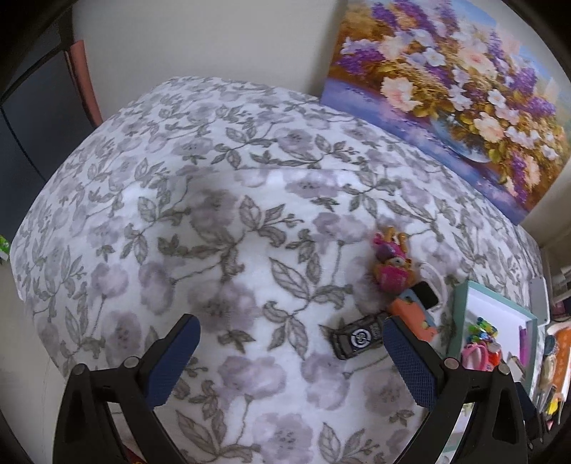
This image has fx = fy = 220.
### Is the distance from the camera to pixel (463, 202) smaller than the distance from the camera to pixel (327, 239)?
no

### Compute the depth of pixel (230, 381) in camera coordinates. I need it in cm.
about 18.0 cm

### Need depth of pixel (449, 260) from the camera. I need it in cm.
about 26.1 cm

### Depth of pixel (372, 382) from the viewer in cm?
about 19.1 cm

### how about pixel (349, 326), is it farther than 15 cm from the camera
yes

